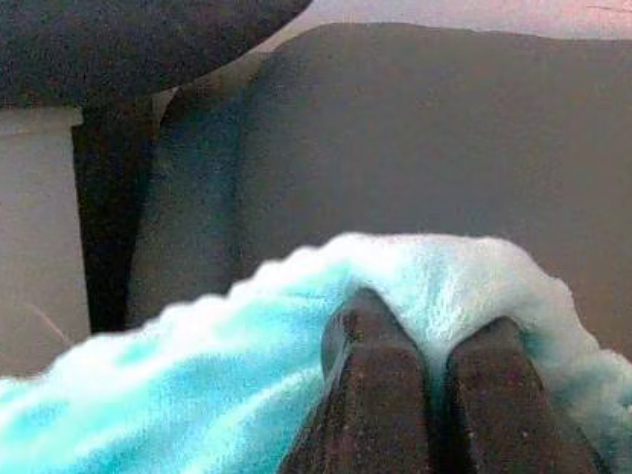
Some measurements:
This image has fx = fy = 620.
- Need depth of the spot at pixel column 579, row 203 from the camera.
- Maybe 0.481 meters.
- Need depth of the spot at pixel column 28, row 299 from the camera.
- Maybe 0.593 meters.
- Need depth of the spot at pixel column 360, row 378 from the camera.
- Maybe 0.069 meters.
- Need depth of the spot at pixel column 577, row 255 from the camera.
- Maybe 0.479 meters.
